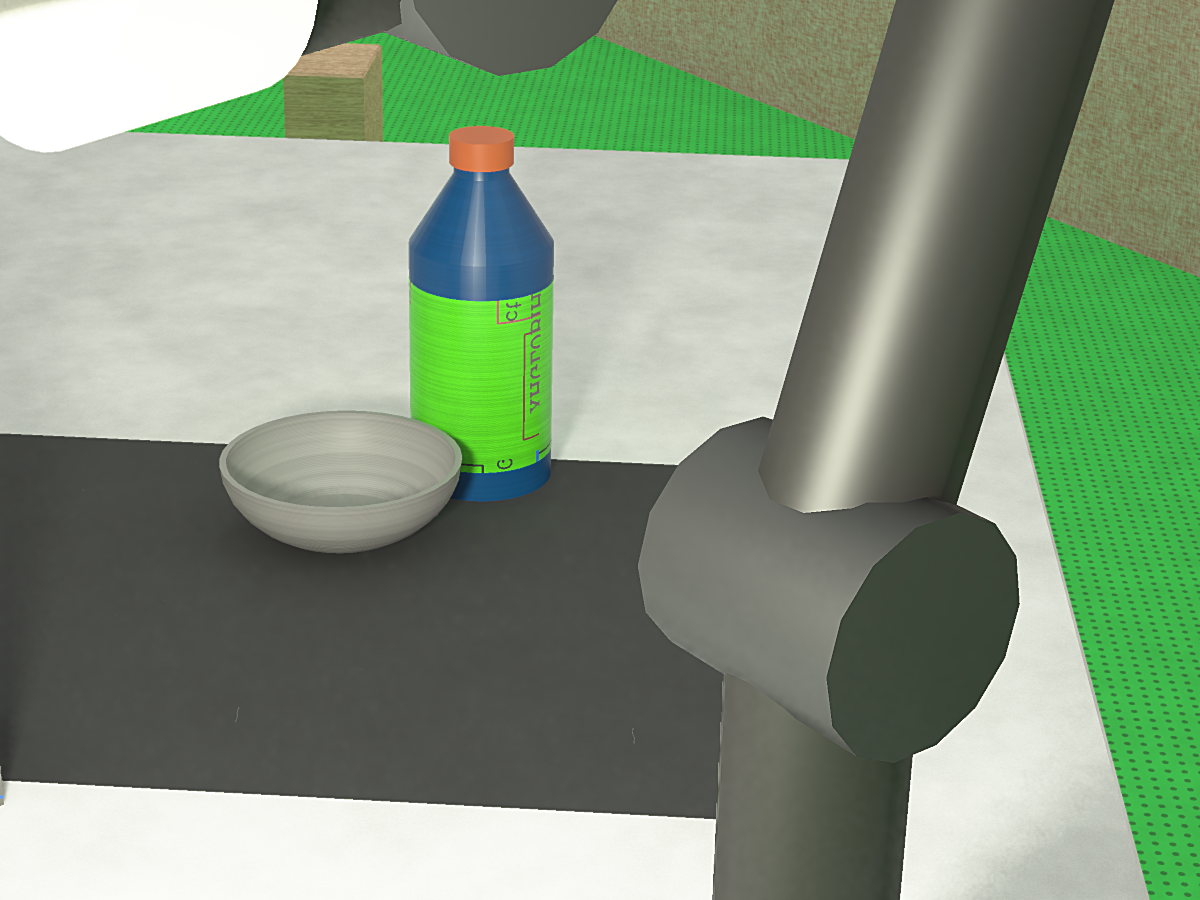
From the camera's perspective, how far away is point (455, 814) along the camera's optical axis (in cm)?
88.2

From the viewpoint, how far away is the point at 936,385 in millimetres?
586

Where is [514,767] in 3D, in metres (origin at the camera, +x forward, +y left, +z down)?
(0.912, 0.033, 0.122)

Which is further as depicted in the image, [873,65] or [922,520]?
[873,65]

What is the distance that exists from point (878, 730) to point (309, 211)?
3.234 ft

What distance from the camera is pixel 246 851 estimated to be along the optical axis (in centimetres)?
85.7

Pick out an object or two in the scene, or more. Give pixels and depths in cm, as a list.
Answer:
- bottle (484, 321): 109.3 cm

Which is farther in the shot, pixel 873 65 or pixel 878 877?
pixel 873 65

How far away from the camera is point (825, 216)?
1536 mm

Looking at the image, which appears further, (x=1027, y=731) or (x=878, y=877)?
(x=1027, y=731)

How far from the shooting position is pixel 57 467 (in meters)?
1.155

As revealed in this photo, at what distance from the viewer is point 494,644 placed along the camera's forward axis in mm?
1001

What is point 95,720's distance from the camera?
3.076 ft

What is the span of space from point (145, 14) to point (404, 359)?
833 mm

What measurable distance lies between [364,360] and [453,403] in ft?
0.629

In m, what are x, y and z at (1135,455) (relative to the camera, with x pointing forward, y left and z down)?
(3.148, -0.713, 0.007)

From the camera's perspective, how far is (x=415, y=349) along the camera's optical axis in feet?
3.667

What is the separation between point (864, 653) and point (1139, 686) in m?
2.074
